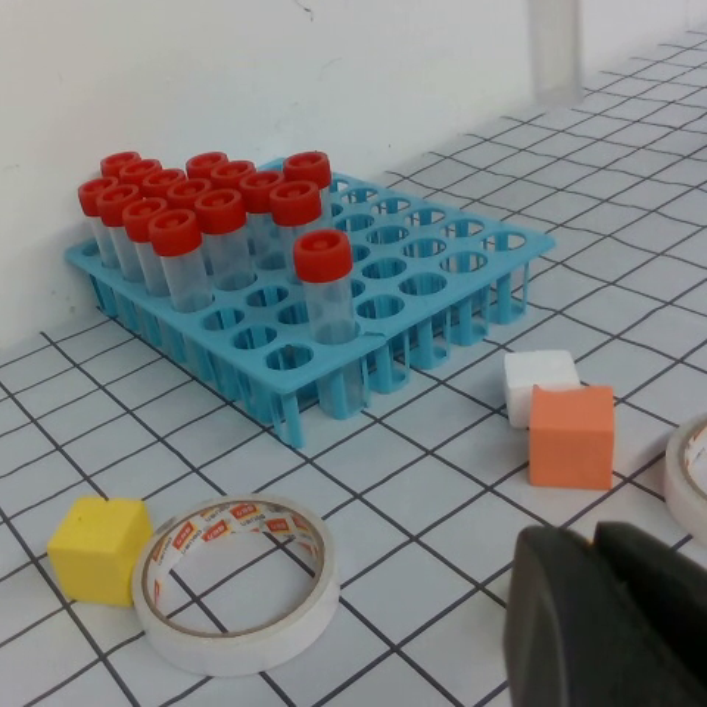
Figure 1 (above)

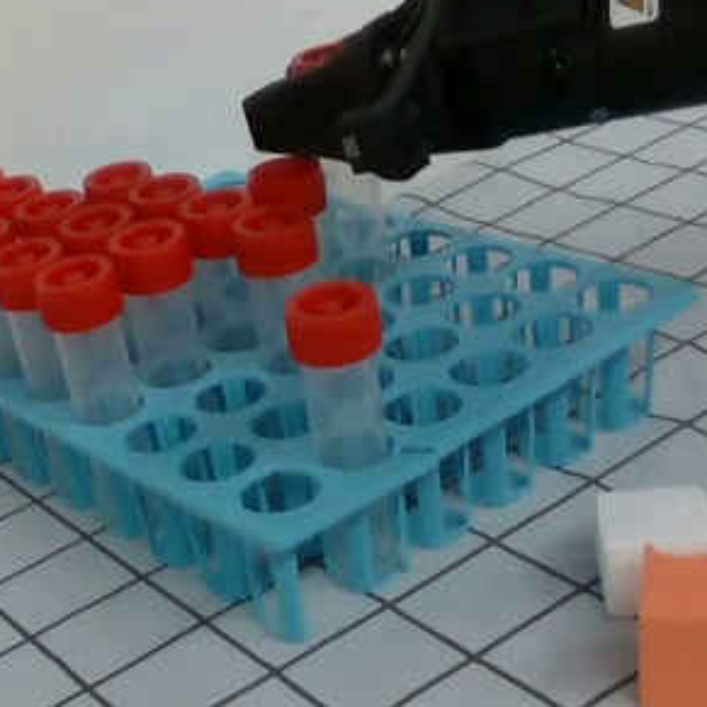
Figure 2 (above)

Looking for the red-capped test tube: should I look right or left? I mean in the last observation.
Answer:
left
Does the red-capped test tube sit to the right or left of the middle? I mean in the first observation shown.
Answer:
left
